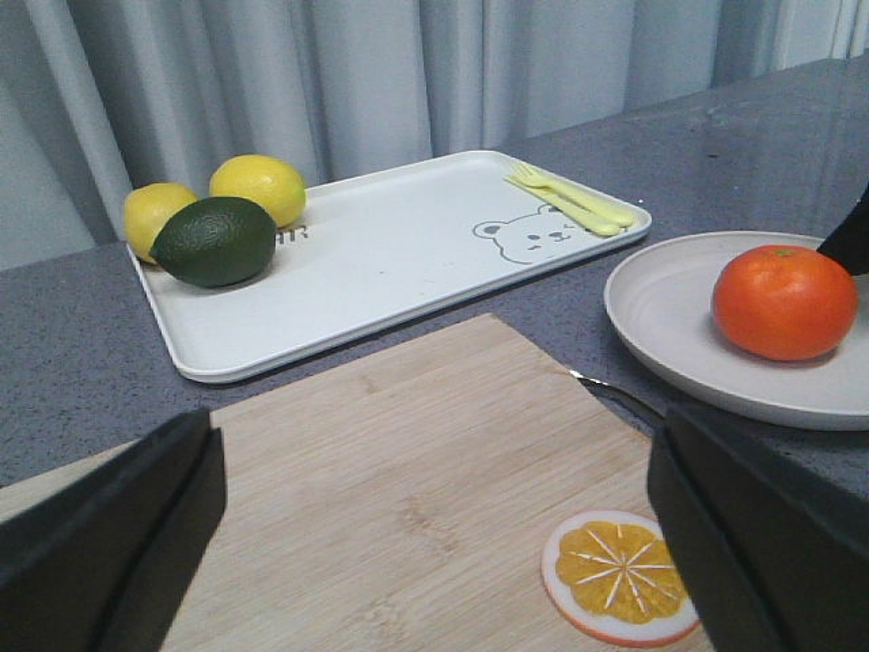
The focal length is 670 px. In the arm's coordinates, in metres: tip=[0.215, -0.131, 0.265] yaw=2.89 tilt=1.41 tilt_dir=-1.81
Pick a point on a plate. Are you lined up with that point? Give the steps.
Plate: at (659, 291)
Where the gripper would land if lowered vertically: below the image
Offset right in the image ≈ 0.149 m
Offset up in the image ≈ 0.310 m
Image right, in the arm's axes = (cos(yaw), sin(yaw)) = (cos(2.89), sin(2.89)) = (-0.969, 0.249)
Image up, in the arm's axes = (-sin(yaw), cos(yaw)) = (-0.249, -0.969)
Move = offset right × image right + offset up × image up = 0.149 × (-0.969, 0.249) + 0.310 × (-0.249, -0.969) = (-0.222, -0.263) m
Target = tip + move = (0.215, -0.131) + (-0.222, -0.263) = (-0.007, -0.394) m
Distance to move = √((-0.222)² + (-0.263)²) = 0.344 m
Lined up (within 0.02 m)? 0.344 ≥ 0.02, so no
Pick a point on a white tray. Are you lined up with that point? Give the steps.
White tray: at (390, 245)
Where the gripper would land if lowered vertically: below the image
Offset right in the image ≈ -0.039 m
Offset up in the image ≈ 0.413 m
Image right, in the arm's axes = (cos(yaw), sin(yaw)) = (cos(2.89), sin(2.89)) = (-0.969, 0.249)
Image up, in the arm's axes = (-sin(yaw), cos(yaw)) = (-0.249, -0.969)
Move = offset right × image right + offset up × image up = -0.039 × (-0.969, 0.249) + 0.413 × (-0.249, -0.969) = (-0.065, -0.410) m
Target = tip + move = (0.215, -0.131) + (-0.065, -0.410) = (0.150, -0.541) m
Distance to move = √((-0.065)² + (-0.410)²) = 0.415 m
Lined up (within 0.02 m)? 0.415 ≥ 0.02, so no
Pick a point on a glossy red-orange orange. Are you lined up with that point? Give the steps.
Glossy red-orange orange: at (785, 302)
Where the gripper would land if lowered vertically: below the image
Offset right in the image ≈ 0.185 m
Offset up in the image ≈ 0.227 m
Image right, in the arm's axes = (cos(yaw), sin(yaw)) = (cos(2.89), sin(2.89)) = (-0.969, 0.249)
Image up, in the arm's axes = (-sin(yaw), cos(yaw)) = (-0.249, -0.969)
Move = offset right × image right + offset up × image up = 0.185 × (-0.969, 0.249) + 0.227 × (-0.249, -0.969) = (-0.236, -0.174) m
Target = tip + move = (0.215, -0.131) + (-0.236, -0.174) = (-0.021, -0.305) m
Distance to move = √((-0.236)² + (-0.174)²) = 0.293 m
Lined up (within 0.02 m)? 0.293 ≥ 0.02, so no
